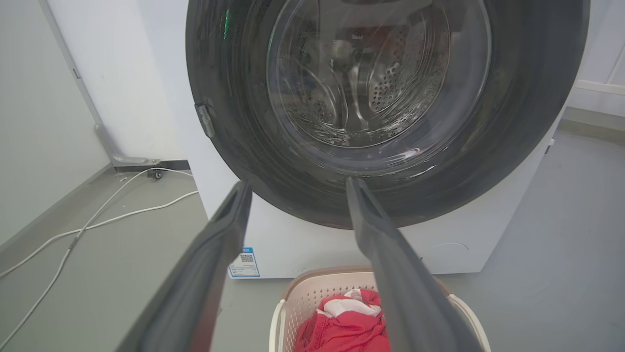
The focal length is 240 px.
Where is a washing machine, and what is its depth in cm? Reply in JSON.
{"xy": [400, 93], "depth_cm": 39.0}
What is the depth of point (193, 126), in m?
0.37
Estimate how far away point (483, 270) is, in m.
0.60
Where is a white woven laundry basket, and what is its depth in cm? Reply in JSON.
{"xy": [322, 284], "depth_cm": 46.7}
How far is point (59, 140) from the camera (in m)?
0.84
